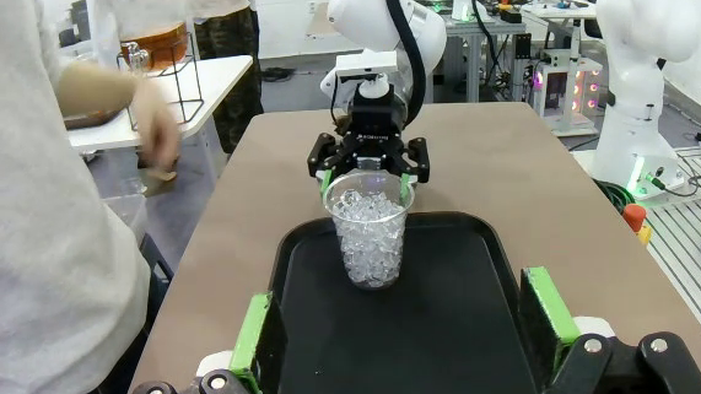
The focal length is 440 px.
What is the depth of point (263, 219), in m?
0.584
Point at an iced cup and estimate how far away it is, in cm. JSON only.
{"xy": [366, 201], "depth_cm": 45.5}
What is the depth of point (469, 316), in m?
0.433
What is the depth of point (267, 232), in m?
0.557
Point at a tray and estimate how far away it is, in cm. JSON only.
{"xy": [421, 355], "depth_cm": 39.3}
